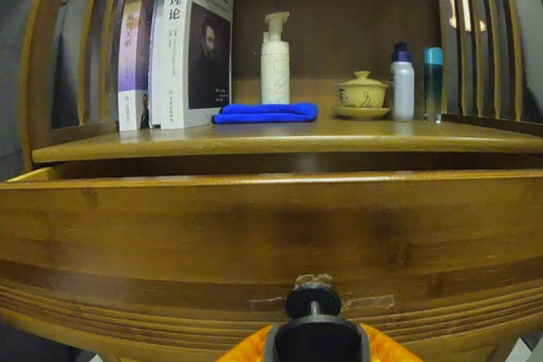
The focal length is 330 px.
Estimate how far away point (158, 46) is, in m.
0.348
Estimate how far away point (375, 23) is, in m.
0.529
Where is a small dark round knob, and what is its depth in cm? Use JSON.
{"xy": [314, 327], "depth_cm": 11.7}
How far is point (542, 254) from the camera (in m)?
0.155
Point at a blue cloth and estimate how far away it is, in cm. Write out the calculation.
Location: (266, 113)
Edges: (215, 114), (317, 112)
Size in pixels = √((317 − 215)² + (114 − 112)²) = 102 px
Actual size ≈ 14.0 cm
Distance from the camera = focal length × actual size / size in pixels = 330 × 14.0 / 102 = 45.3 cm
